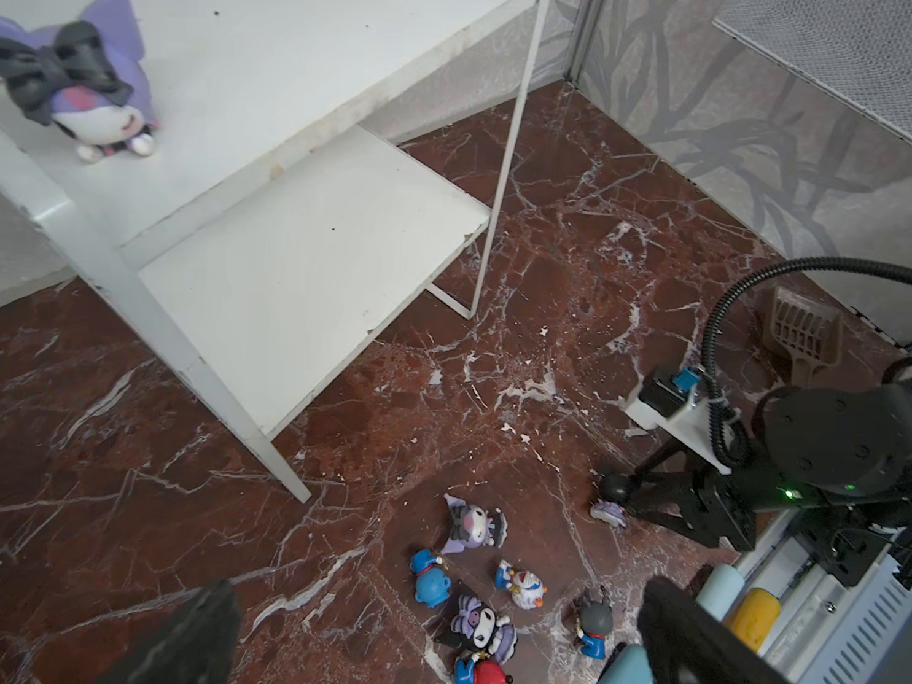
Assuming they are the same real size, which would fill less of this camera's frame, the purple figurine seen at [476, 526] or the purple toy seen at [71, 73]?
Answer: The purple figurine.
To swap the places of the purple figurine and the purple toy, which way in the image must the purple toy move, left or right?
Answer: Right.
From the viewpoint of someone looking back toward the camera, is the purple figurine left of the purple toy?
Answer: Yes.
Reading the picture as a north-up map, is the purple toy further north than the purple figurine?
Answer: Yes.
